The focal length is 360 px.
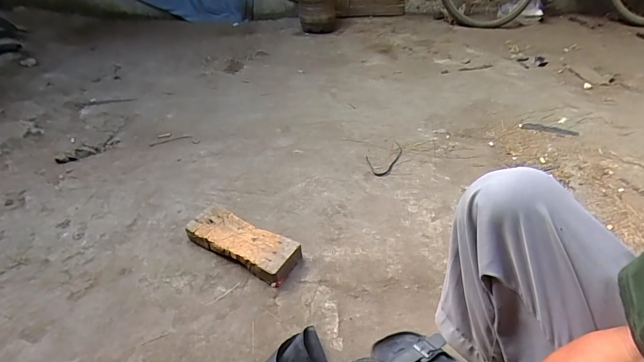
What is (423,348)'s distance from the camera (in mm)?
648

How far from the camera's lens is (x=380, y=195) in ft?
3.44

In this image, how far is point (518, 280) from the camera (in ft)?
1.24

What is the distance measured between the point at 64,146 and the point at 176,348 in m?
0.95

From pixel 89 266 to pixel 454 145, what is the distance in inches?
45.51

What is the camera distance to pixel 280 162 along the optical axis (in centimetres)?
116.8

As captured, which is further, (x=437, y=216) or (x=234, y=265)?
(x=437, y=216)

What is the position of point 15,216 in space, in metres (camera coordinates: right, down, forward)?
(-0.848, 0.098, 1.000)

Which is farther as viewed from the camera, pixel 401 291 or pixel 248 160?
pixel 248 160

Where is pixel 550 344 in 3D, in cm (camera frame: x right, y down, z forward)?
(23.2, 16.7, 36.0)

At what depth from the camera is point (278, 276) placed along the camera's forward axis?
80.8 centimetres

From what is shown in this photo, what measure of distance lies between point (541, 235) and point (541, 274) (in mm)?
40

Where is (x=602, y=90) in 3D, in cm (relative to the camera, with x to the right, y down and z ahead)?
(125.2, -40.6, 157.4)

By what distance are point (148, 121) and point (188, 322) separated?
89.2cm

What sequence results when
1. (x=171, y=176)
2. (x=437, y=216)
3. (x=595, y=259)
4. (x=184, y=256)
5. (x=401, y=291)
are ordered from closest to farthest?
(x=595, y=259) → (x=401, y=291) → (x=184, y=256) → (x=437, y=216) → (x=171, y=176)

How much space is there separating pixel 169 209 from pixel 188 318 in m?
0.35

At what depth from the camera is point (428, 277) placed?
83.3 centimetres

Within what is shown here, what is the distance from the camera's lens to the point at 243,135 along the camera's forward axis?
1.28 meters

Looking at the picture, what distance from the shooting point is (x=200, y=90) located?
153.6cm

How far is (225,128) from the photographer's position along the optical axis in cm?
133.3

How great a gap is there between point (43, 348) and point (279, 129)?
0.89 m

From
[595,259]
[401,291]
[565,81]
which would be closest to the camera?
[595,259]

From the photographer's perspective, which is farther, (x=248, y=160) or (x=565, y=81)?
(x=565, y=81)
